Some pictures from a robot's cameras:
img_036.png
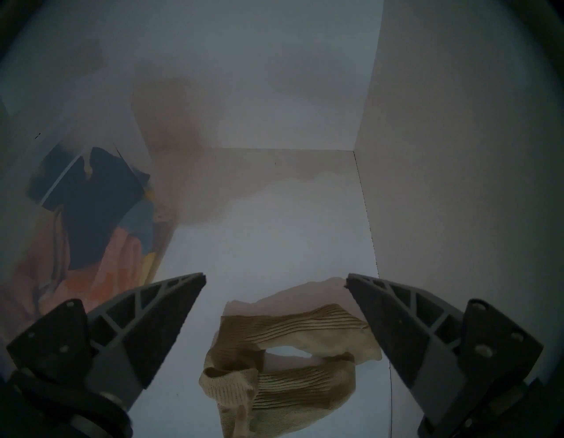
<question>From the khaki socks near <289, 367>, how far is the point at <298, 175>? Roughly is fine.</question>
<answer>It comes to 31 cm.</answer>
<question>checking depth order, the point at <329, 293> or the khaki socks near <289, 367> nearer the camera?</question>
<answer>the khaki socks near <289, 367></answer>
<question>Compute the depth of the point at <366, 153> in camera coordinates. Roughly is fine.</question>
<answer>Its depth is about 37 cm.</answer>
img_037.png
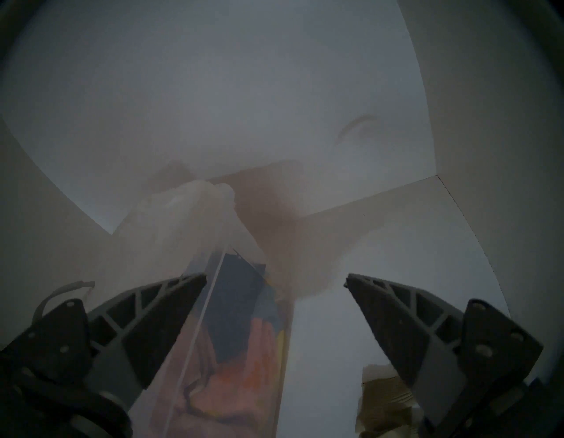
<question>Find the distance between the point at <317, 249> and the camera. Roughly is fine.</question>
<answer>Estimated at 43 cm.</answer>
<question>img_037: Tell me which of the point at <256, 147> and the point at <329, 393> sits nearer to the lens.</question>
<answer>Looks like the point at <329, 393>.</answer>
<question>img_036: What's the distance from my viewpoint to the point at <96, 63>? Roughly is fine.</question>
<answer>I'd estimate 31 cm.</answer>
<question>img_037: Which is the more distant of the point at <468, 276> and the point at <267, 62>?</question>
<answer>Farther: the point at <267, 62></answer>
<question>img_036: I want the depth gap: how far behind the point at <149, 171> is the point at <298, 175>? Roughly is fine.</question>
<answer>I'd say 13 cm.</answer>
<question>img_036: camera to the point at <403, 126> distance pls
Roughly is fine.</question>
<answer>It's 23 cm away.</answer>
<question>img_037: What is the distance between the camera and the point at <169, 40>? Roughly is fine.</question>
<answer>Looks like 29 cm.</answer>
